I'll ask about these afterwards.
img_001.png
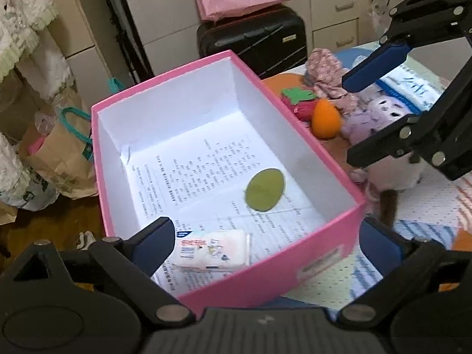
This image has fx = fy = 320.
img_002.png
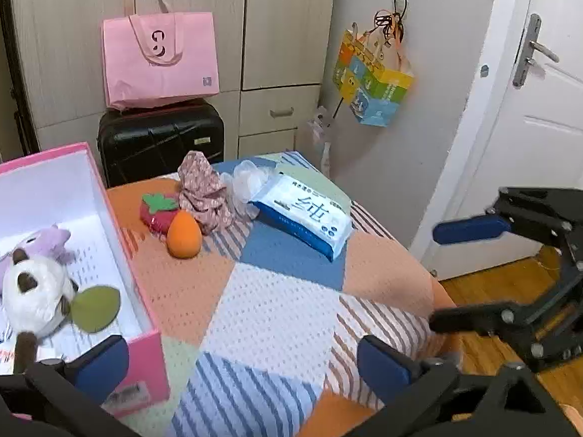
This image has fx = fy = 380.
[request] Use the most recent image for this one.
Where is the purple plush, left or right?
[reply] left
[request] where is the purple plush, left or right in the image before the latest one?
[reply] right
